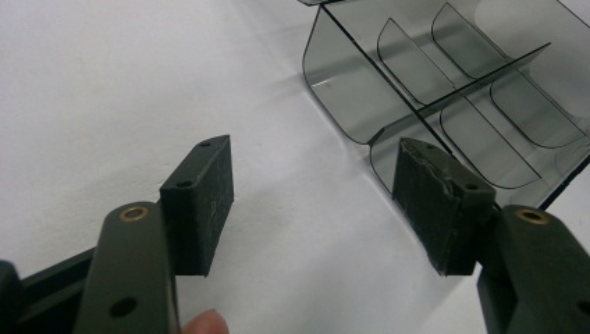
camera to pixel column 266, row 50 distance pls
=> 7 inches.
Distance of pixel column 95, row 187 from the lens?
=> 5 inches.
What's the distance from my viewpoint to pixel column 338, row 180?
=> 6 inches.
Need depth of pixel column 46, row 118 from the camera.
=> 5 inches.
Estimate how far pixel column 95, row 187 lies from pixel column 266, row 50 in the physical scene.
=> 4 inches.
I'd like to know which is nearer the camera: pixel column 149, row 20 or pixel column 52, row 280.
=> Pixel column 52, row 280.
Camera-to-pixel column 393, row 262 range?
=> 5 inches.
